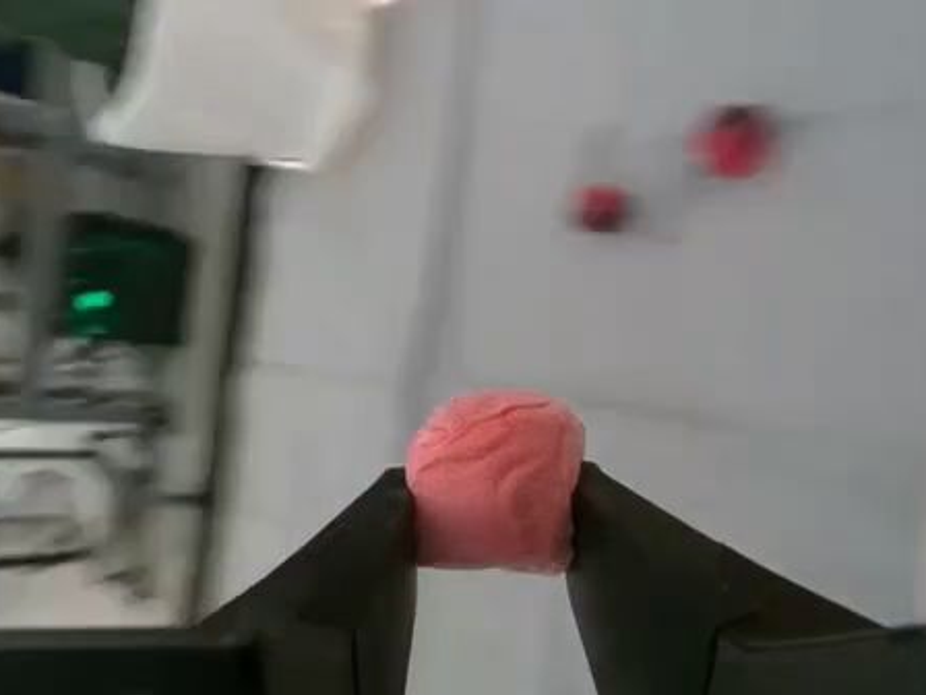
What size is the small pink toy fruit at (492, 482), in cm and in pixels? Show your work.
Actual size ≈ 2.6 cm
Edges: (488, 568), (497, 392)
Size in pixels = √((497 - 488)² + (568 - 392)²) = 176 px
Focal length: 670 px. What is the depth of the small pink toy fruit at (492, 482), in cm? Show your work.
Distance = focal length × actual size / size in pixels = 670 × 2.6 / 176 = 9.9 cm
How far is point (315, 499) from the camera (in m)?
0.438
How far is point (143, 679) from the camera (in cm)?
3.6
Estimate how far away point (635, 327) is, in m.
0.272
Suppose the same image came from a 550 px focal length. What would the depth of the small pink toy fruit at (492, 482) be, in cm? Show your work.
Distance = focal length × actual size / size in pixels = 550 × 2.6 / 176 = 8.1 cm
